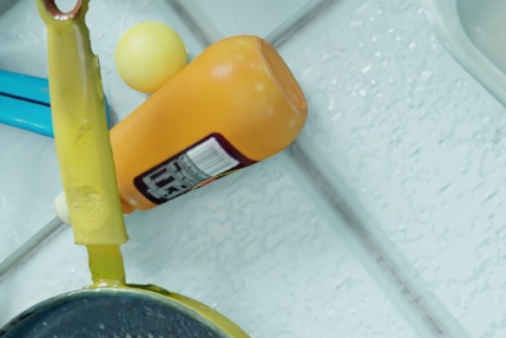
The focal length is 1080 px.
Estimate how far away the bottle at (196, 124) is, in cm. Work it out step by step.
Edge pixels: (116, 180), (301, 87)
Real span ≈ 11.1 cm
Span in pixels = sqrt((301 - 116)^2 + (180 - 87)^2) = 207 px
Depth = focal length * real span / span in pixels = 1080 * 11.1 / 207 = 57.9 cm
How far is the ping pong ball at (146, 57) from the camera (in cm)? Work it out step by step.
Edge pixels: (121, 79), (176, 32)
Real span ≈ 4.0 cm
Span in pixels = sqrt((176 - 121)^2 + (79 - 32)^2) = 72 px
Depth = focal length * real span / span in pixels = 1080 * 4.0 / 72 = 60.0 cm
